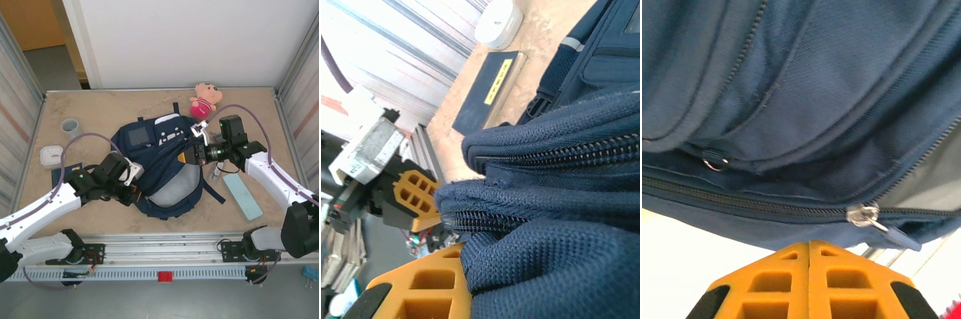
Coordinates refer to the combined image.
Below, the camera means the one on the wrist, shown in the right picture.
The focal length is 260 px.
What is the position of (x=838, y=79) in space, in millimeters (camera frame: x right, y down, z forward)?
(13, -28, 92)

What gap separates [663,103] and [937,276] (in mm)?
302

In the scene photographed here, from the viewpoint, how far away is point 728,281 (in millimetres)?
66

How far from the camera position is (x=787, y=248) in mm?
85

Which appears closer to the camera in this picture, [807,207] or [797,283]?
[797,283]

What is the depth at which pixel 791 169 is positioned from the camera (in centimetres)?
12.5

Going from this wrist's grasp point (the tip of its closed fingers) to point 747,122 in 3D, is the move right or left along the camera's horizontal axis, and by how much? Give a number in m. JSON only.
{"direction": "left", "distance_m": 0.025}

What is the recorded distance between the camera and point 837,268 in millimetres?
71

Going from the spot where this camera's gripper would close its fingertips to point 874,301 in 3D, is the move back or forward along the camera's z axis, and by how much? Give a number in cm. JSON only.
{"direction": "back", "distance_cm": 3.5}

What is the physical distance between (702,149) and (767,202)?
0.127 feet

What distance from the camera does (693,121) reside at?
10.2 centimetres

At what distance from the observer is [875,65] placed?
0.087 metres

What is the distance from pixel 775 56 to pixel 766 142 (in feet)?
0.116

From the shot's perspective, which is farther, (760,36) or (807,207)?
(807,207)

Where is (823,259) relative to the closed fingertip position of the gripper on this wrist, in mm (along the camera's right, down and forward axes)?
(3, -6, -18)

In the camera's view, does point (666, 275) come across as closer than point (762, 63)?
No

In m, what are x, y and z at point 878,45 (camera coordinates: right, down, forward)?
(0.025, -0.037, 0.084)

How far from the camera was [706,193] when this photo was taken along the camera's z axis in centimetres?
12.6

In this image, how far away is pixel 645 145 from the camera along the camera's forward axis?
108mm

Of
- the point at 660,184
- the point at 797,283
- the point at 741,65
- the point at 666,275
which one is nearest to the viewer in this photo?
the point at 797,283

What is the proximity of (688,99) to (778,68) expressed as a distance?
36 millimetres

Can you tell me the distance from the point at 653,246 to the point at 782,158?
0.141 meters

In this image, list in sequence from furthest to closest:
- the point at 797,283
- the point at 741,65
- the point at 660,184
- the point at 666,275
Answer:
the point at 666,275 → the point at 660,184 → the point at 741,65 → the point at 797,283

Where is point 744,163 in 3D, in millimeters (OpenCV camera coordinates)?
(-26, 2, 120)

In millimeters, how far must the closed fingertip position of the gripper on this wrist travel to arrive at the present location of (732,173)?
59

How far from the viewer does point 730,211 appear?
0.413ft

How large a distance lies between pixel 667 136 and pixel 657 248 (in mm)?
124
